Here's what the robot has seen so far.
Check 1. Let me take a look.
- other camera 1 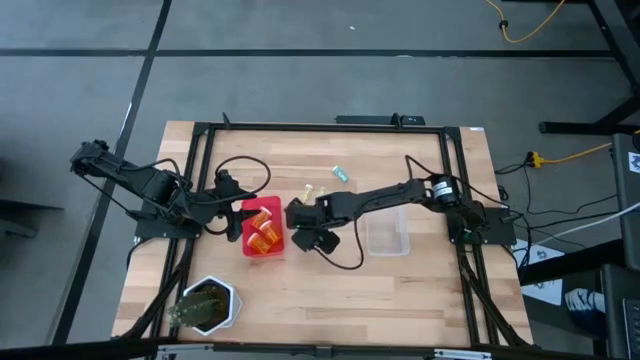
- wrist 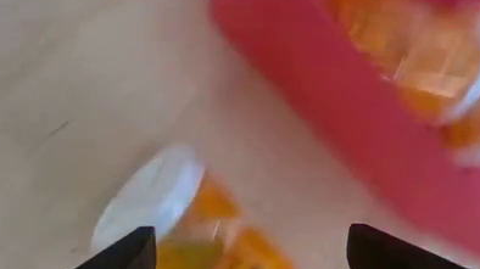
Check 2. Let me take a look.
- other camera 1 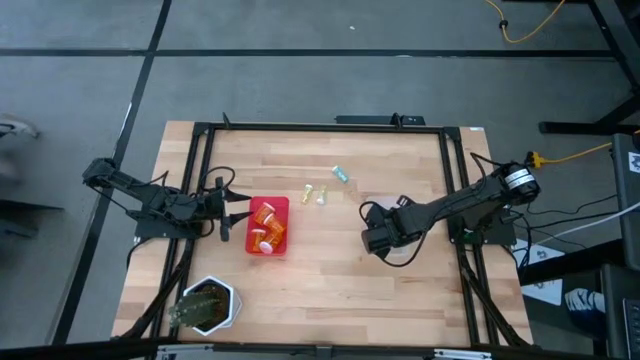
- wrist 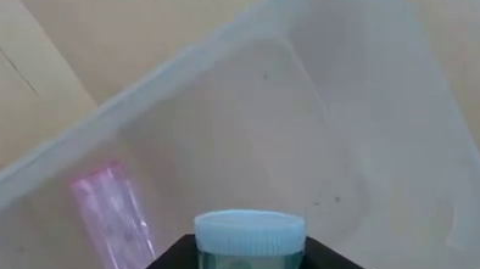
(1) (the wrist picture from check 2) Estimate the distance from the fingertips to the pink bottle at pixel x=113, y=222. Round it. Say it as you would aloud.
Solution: eight centimetres
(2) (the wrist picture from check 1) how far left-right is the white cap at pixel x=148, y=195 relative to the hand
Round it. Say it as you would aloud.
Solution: three centimetres left
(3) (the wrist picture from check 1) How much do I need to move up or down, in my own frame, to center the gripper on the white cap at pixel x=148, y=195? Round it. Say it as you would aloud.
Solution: one centimetre up
